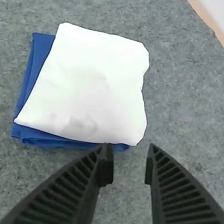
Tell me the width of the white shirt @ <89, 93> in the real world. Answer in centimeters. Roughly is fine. Somewhere near 12 cm.
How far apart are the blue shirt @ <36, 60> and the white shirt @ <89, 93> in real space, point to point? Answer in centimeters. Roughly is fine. Around 8 cm, point to point.
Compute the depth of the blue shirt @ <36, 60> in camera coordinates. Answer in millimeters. Depth: 310 mm.
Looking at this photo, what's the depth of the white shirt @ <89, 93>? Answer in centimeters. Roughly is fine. That's 30 cm.
